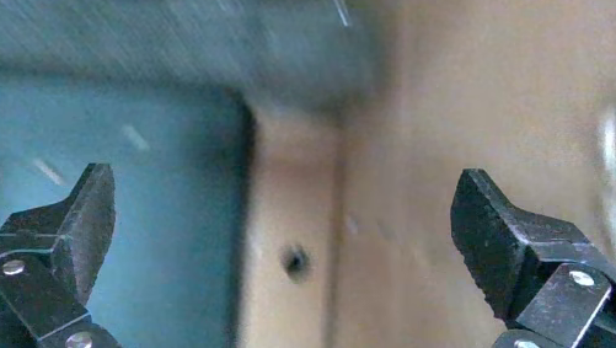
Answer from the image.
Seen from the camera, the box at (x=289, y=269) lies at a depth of 367 millimeters.
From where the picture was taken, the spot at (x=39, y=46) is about 239 millimeters away.
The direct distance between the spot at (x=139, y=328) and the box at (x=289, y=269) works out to 107 millimeters.
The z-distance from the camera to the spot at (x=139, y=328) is 349 millimeters.
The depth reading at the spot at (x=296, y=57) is 268 millimeters.
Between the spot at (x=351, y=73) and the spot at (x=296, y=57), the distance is 29 millimeters.
